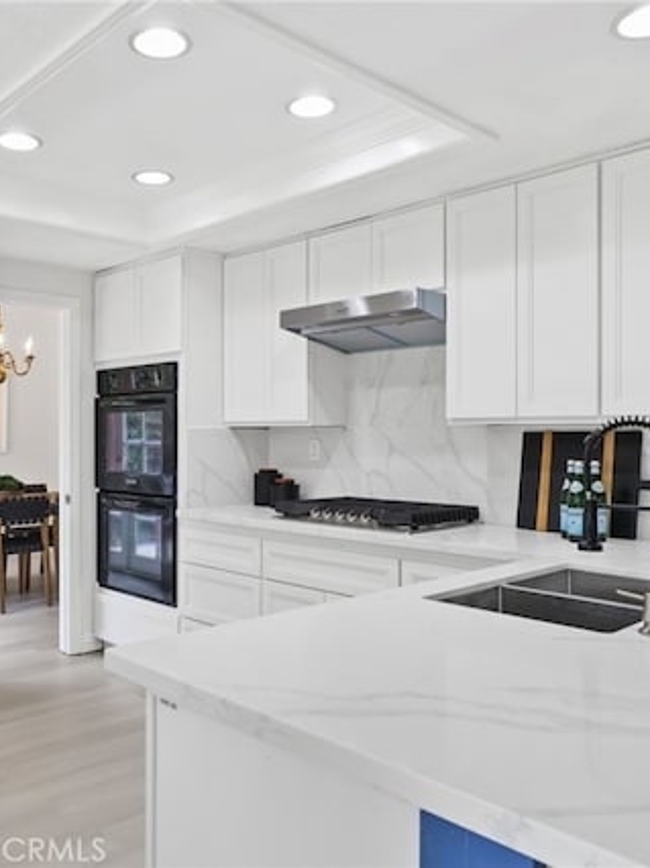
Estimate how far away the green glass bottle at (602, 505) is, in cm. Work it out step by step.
Edges: (593, 459), (606, 539)
Physical size ≈ 29.3 cm
Size in the image = √((606 − 593)² + (539 − 459)²) = 81 px
Focal length ≈ 780 px
Depth = focal length × physical size ÷ size in the image = 780 × 29.3 ÷ 81 = 282.1 cm
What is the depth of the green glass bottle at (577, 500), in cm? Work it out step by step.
Edges: (577, 460), (576, 539)
Physical size ≈ 28.3 cm
Size in the image = √((577 − 576)² + (539 − 460)²) = 79 px
Depth = focal length × physical size ÷ size in the image = 780 × 28.3 ÷ 79 = 279.4 cm
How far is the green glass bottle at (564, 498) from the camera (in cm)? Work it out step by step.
Edges: (570, 459), (559, 534)
Physical size ≈ 27.9 cm
Size in the image = √((570 − 559)² + (534 − 459)²) = 76 px
Depth = focal length × physical size ÷ size in the image = 780 × 27.9 ÷ 76 = 286.3 cm
